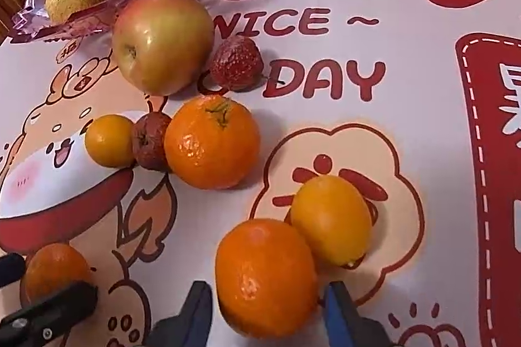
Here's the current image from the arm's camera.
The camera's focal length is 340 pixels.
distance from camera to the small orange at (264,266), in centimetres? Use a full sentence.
The small orange at (264,266) is at a depth of 10.9 cm.
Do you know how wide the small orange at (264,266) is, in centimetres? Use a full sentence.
The real-world width of the small orange at (264,266) is close to 3.5 cm.
